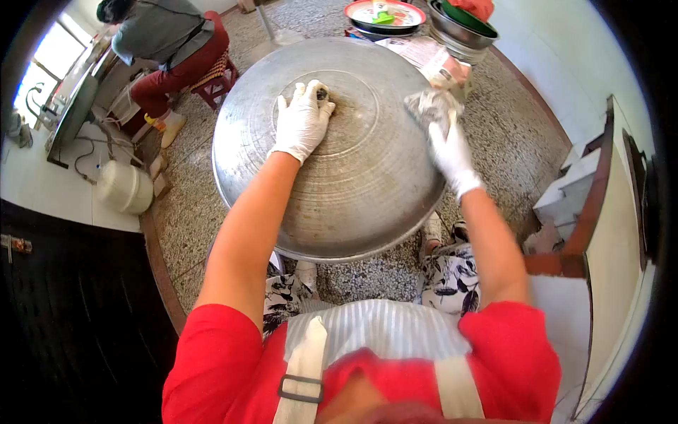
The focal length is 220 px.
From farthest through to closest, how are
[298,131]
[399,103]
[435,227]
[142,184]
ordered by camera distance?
[142,184]
[435,227]
[399,103]
[298,131]

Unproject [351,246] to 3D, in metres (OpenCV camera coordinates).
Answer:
(0.036, 0.059, 0.359)

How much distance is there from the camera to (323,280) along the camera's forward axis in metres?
0.855

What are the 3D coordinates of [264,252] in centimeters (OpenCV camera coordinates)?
(-8.3, 5.3, 26.3)

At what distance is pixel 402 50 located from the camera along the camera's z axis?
2.044 ft

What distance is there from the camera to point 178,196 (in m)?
1.011

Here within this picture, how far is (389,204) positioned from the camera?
340mm

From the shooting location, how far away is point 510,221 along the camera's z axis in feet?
2.699

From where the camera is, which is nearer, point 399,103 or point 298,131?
point 298,131

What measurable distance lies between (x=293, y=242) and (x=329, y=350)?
0.682 feet

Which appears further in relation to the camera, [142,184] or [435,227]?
[142,184]

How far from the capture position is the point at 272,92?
38.5 centimetres

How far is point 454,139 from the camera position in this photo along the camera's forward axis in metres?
0.318

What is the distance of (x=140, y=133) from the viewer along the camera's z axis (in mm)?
1154

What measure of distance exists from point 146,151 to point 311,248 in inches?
64.43

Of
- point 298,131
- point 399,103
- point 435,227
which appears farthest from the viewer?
point 435,227

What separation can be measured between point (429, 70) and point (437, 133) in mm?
479

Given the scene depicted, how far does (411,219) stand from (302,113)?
0.851 feet

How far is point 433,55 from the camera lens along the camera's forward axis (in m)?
0.603

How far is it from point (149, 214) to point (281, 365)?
1372 millimetres

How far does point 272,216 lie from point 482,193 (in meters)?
0.308

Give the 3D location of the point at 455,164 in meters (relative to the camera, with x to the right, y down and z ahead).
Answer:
(0.199, -0.072, 0.298)
